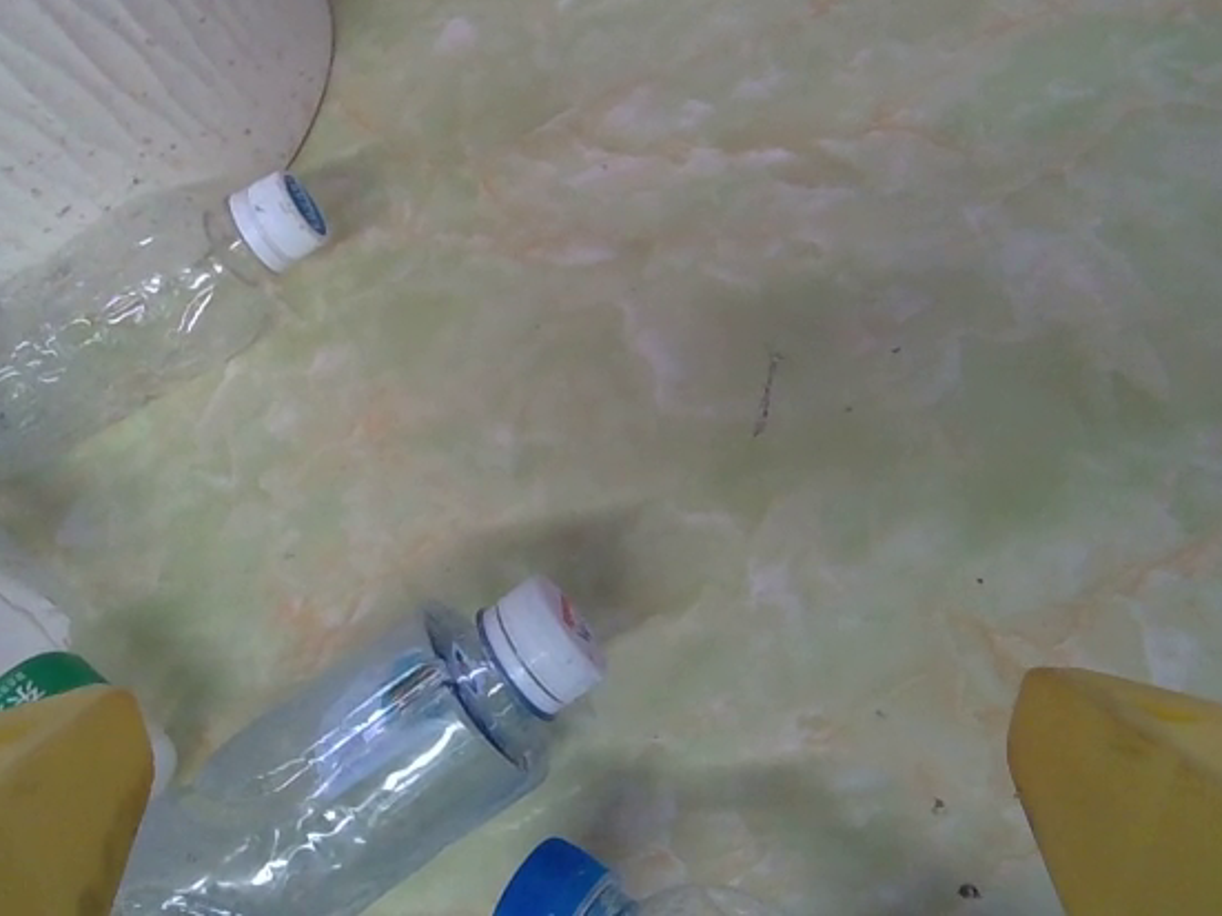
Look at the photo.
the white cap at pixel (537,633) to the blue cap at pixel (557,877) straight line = 5.4 cm
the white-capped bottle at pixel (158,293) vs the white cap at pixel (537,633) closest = the white cap
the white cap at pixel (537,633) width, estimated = 2.3 cm
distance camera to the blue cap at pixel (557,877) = 19.6 cm
